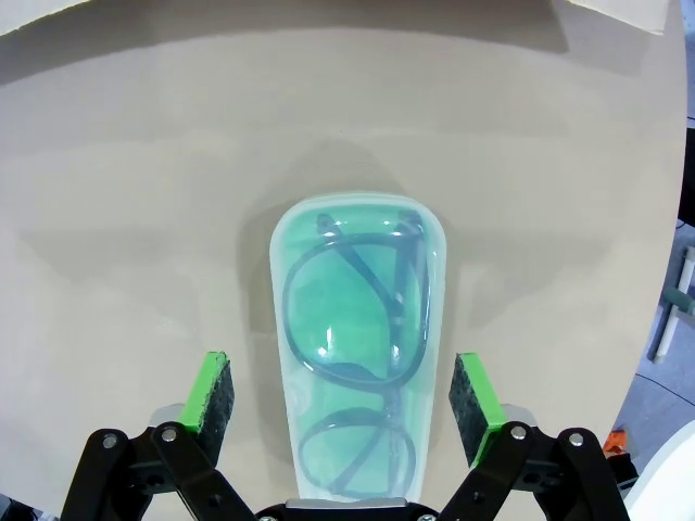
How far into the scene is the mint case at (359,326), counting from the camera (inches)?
about 5.4 in
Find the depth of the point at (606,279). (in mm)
about 163 mm
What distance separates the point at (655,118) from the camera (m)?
about 0.137 m
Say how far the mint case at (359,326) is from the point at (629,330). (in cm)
about 15.5 cm
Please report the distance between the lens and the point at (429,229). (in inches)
about 5.2 in
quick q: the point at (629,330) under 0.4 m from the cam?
yes
